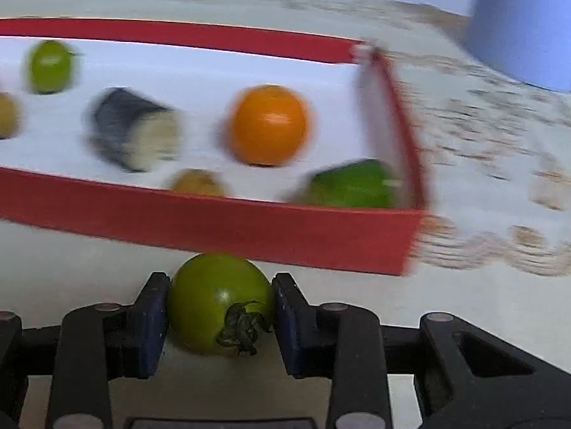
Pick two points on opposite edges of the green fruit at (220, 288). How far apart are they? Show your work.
Physical size ≈ 2.7 cm
Edge pixels: (220, 254), (220, 353)
Size in the image = 353 − 254 = 99 px
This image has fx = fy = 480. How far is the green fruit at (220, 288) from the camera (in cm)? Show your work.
Depth = focal length × physical size / size in the image = 480 × 2.7 / 99 = 13.1 cm
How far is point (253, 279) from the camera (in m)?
0.127
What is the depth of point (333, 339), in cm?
9.1
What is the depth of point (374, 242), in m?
0.173
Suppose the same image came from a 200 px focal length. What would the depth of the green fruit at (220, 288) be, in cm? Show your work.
Depth = focal length × physical size / size in the image = 200 × 2.7 / 99 = 5.5 cm
